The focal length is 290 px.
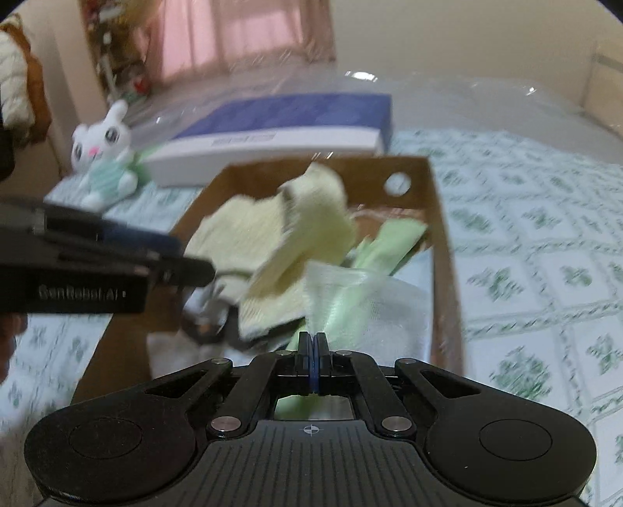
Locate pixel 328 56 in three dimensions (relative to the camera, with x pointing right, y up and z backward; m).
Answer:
(0.113, 1.283, -1.407)

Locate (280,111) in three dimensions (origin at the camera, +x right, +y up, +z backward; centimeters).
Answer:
(-4.7, 25.9, -42.4)

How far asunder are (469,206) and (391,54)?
0.945 metres

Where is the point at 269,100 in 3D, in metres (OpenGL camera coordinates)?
(-0.078, 0.327, -0.490)

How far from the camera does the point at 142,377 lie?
18.3 centimetres

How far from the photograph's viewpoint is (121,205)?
41.1 centimetres

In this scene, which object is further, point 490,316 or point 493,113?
point 493,113

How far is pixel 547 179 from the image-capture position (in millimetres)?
304

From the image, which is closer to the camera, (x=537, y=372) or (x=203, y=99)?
(x=537, y=372)

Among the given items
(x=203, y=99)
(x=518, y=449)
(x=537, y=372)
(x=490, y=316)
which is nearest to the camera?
(x=518, y=449)

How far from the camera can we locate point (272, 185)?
0.302 meters

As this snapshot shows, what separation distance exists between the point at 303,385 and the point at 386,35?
1191mm

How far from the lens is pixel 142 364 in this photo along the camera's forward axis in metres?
0.185

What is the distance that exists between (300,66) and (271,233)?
152.6 cm

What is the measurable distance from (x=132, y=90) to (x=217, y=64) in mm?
609

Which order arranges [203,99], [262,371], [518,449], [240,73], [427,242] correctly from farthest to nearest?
[240,73] → [203,99] → [427,242] → [262,371] → [518,449]

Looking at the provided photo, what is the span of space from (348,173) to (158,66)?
2.125 m

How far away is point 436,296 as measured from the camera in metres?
0.202

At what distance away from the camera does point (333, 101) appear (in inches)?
17.04

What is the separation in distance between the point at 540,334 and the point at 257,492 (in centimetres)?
23.1

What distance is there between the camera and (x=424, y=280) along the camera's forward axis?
227 millimetres

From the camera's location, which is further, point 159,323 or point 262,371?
point 159,323

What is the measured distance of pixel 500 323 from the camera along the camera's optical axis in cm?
18.7
